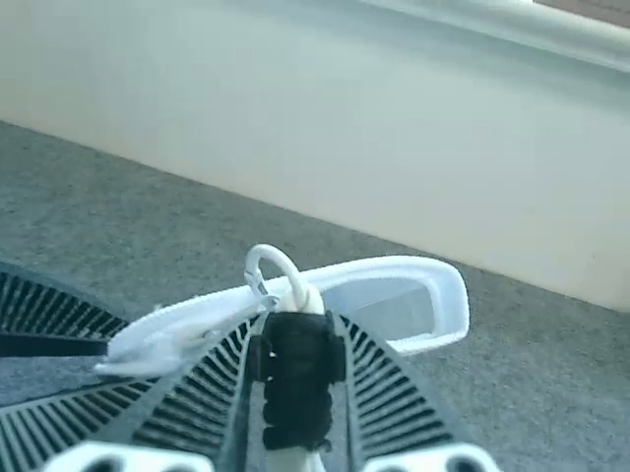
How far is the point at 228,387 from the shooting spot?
0.313 ft

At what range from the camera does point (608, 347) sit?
45.6 cm

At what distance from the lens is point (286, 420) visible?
11.6 cm

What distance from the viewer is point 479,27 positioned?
398mm

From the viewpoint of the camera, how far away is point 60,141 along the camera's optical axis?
1.845ft

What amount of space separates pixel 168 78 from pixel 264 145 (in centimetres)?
12.2

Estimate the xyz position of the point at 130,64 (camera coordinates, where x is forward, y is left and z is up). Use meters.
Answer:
(0.480, 0.212, 0.186)

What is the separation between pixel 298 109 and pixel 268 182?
0.319ft

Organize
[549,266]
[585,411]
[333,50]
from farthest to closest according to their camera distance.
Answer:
[549,266]
[333,50]
[585,411]

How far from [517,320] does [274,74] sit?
14.04 inches

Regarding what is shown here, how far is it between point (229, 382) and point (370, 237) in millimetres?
438

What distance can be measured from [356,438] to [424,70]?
0.409 metres

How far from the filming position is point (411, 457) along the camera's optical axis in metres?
0.074

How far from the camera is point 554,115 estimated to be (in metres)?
0.424

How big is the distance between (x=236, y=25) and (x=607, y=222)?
429mm

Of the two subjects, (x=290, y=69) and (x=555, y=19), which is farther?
(x=290, y=69)

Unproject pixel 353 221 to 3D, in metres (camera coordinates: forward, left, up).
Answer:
(0.528, -0.032, 0.018)

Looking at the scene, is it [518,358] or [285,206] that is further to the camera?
[285,206]

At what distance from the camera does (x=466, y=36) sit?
408 mm

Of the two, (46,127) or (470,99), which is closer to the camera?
(470,99)

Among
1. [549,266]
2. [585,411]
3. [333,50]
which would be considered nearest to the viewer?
[585,411]

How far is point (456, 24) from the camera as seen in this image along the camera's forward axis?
401 mm

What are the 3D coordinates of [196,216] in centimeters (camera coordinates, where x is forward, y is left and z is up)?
(48.4, 14.2, 2.1)
